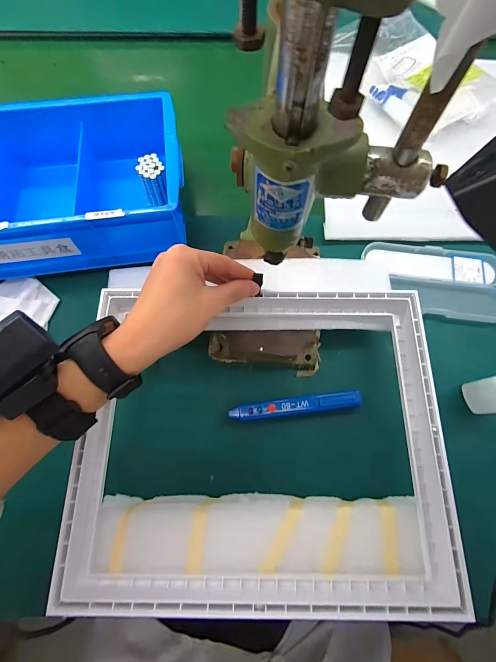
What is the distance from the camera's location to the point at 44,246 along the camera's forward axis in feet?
1.142

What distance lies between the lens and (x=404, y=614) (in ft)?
0.783

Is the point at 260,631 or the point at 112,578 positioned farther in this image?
the point at 260,631

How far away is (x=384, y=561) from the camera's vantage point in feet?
0.886

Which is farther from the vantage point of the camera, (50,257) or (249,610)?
(50,257)

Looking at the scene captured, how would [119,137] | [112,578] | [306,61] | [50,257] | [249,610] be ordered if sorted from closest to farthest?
[306,61] → [249,610] → [112,578] → [50,257] → [119,137]

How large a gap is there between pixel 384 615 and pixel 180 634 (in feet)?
0.893

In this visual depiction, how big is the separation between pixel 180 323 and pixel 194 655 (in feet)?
1.274

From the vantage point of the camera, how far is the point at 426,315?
1.264ft

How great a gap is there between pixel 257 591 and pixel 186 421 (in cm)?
16.5

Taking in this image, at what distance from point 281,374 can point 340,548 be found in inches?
6.73

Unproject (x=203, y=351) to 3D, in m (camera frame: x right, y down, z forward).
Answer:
(-0.052, 0.025, 0.366)

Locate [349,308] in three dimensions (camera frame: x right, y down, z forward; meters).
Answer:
(0.108, -0.024, 0.333)

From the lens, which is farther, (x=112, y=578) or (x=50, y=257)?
(x=50, y=257)

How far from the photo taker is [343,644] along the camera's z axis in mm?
396

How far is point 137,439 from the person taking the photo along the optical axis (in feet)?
1.104

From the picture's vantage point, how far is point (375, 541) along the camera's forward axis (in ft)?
0.907

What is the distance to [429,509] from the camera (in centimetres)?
27.8

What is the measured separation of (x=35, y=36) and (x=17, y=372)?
673mm

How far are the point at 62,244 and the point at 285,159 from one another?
0.297m

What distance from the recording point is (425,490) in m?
0.282

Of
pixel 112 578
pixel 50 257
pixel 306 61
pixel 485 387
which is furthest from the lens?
pixel 50 257

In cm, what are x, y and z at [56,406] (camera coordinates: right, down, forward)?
(-13.2, 5.2, 21.5)
